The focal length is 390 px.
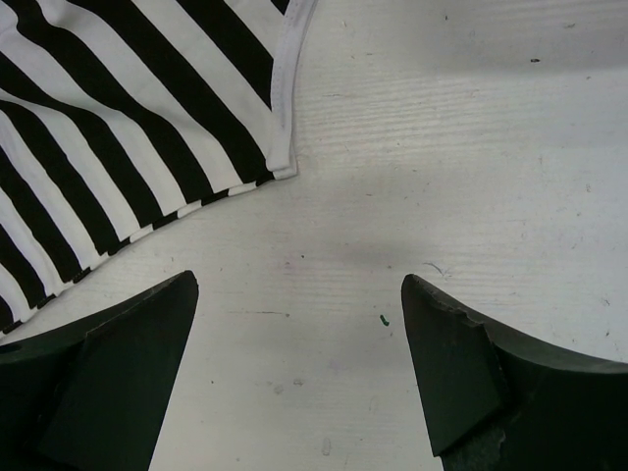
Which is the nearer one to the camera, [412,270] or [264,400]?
[412,270]

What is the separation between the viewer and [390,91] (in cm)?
21.4

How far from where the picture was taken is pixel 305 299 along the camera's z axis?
0.246 m

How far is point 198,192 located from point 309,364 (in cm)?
13.3

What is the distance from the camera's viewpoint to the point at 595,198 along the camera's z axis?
0.207 m

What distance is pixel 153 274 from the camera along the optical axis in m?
0.261

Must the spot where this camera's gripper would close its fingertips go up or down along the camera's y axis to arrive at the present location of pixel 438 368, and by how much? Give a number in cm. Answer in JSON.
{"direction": "down", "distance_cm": 1.9}

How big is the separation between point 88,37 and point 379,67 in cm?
18.0

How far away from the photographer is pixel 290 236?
0.240 m

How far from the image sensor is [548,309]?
0.222 metres

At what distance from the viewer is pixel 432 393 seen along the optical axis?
0.114m

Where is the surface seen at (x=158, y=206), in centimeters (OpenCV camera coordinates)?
(-10.2, -2.3, 25.0)

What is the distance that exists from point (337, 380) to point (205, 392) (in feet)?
0.314

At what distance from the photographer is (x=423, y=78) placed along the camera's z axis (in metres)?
0.210

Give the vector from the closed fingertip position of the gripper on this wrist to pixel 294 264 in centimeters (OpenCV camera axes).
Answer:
(-0.6, -0.2, 9.4)

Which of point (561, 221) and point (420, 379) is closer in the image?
point (420, 379)

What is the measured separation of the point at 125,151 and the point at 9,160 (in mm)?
89

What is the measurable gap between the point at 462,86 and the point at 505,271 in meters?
0.107

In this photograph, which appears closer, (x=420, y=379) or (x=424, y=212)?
(x=420, y=379)

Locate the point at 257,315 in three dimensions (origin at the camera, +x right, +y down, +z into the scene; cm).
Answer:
(-3.8, 4.9, 25.4)

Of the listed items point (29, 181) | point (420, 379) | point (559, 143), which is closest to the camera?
point (420, 379)

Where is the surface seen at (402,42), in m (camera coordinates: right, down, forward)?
(0.048, -0.108, 0.208)

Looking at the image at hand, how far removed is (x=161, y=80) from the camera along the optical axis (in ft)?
0.766

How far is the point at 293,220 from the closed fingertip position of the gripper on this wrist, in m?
0.093

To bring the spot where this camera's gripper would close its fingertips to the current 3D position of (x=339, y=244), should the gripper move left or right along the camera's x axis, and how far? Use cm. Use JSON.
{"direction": "right", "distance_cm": 2.1}

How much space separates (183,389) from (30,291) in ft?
0.441

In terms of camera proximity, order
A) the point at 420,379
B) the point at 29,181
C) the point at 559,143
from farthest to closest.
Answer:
the point at 29,181
the point at 559,143
the point at 420,379
